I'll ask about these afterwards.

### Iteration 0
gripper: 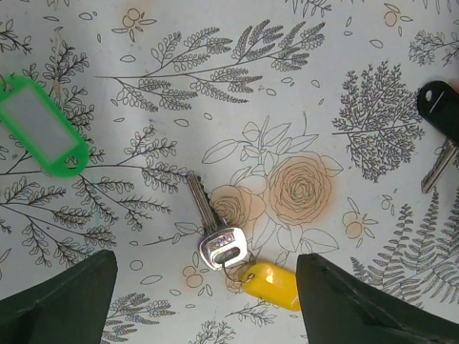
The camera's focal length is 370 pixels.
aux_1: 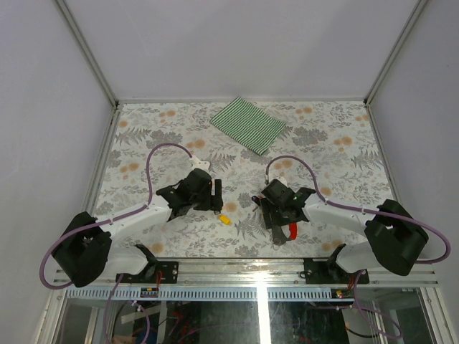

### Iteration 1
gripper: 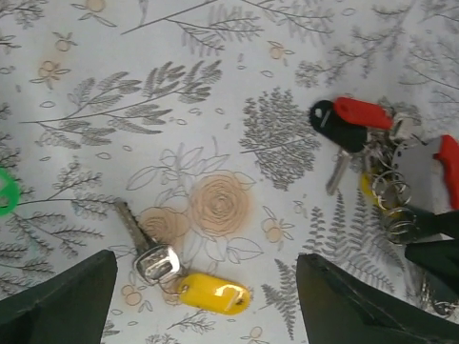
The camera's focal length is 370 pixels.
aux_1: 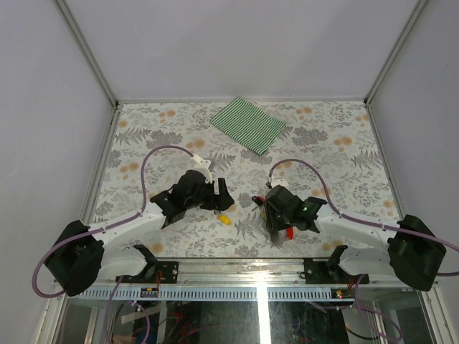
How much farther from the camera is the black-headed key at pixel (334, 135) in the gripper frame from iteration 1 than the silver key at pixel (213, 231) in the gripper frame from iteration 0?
2.1 inches.
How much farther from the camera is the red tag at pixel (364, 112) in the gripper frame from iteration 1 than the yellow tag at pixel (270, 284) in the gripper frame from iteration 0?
1.9 inches.
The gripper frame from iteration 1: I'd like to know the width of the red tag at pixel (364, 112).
0.7 inches.
